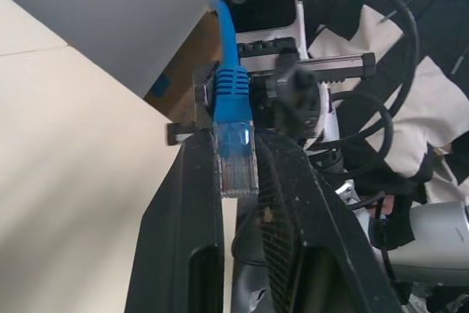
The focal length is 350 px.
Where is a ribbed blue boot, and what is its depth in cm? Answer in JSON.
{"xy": [232, 92], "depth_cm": 10.9}
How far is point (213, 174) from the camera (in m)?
0.072
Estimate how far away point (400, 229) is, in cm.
30.4
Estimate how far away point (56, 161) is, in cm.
35.2
